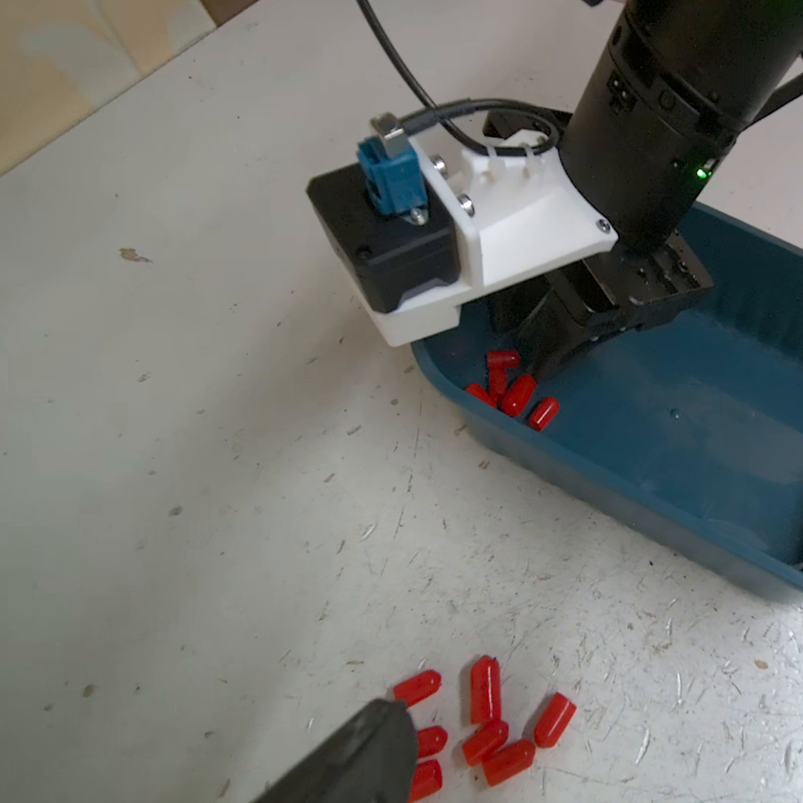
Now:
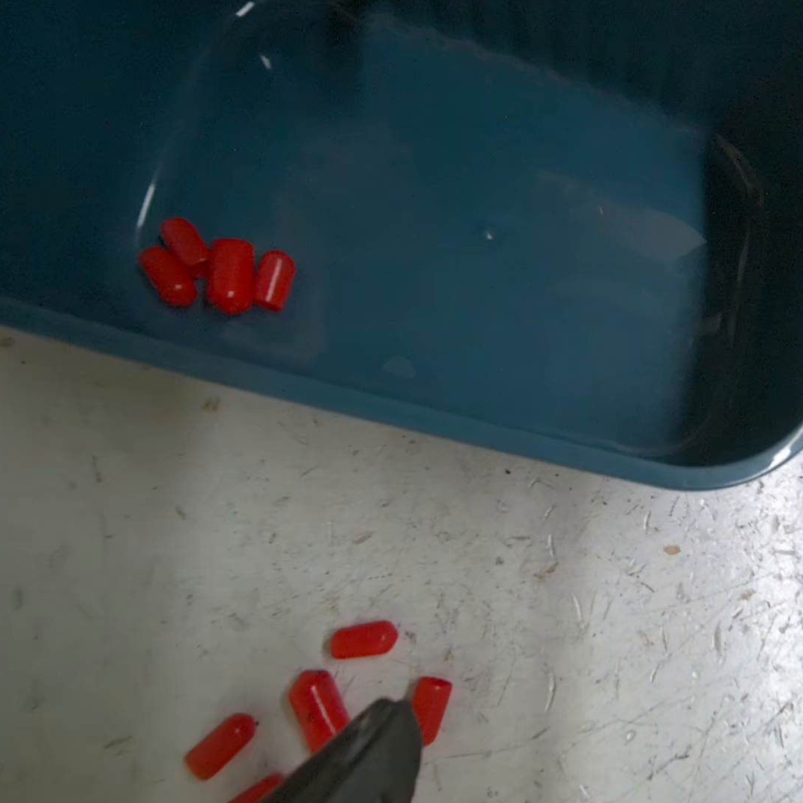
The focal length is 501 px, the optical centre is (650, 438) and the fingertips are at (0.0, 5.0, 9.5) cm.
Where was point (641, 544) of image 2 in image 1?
[737, 651]
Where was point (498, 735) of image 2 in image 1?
[596, 767]
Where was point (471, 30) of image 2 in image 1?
[693, 302]
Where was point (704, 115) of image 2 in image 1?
out of view
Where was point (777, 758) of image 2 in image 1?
out of view
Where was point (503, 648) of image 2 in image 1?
[617, 695]
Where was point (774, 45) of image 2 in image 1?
out of view
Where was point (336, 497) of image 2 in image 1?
[536, 544]
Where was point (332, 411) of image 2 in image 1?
[552, 484]
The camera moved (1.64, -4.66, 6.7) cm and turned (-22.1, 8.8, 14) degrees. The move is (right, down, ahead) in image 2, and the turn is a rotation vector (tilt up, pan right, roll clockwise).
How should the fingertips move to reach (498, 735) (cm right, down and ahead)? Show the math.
In image 1: (596, 767)
Lens distortion: small
Corrected for the turn = (596, 767) rotated by (22.1, -8.8, -14) degrees = (580, 553)
Disparity in y = 553 - 735 = -182 px
Pixels from centre = 553 - 438 = 115 px
Depth = (focal length * move down - pixels from centre * move ahead) / disparity = (501 * (-4.66) - 115 * 6.7) / (-182) = (-2334.66 - 770.5) / (-182) = -3105.16 / (-182) = 17.1 cm
Right of the camera: about -5.2 cm
Down from the camera: about 9.6 cm
From the fingertips = (right, down, depth) - fingertips = (-5.2, 9.6, 17.1) - (0.0, 5.0, 9.5) = (-5.2, 4.6, 7.6) cm
Between the fingers? no
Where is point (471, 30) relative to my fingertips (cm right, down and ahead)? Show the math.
In image 1: (693, 302)
Lens distortion: small
Corrected for the turn = (693, 302) rotated by (22.1, -8.8, -14) degrees = (547, 59)
Disparity in x = 547 - 471 = 76 px
Pixels from centre = 547 - 650 = -103 px
Depth = (focal length * move right - pixels from centre * move ahead) / disparity = (501 * 1.64 - (-103) * 6.7) / 76 = (821.64 - (-690.1)) / 76 = 1511.74 / 76 = 19.9 cm
Right of the camera: about -7.1 cm
Down from the camera: about -15.2 cm
From the fingertips = (right, down, depth) - fingertips = (-7.1, -15.2, 19.9) - (0.0, 5.0, 9.5) = (-7.1, -20.2, 10.4) cm
Between the fingers? no
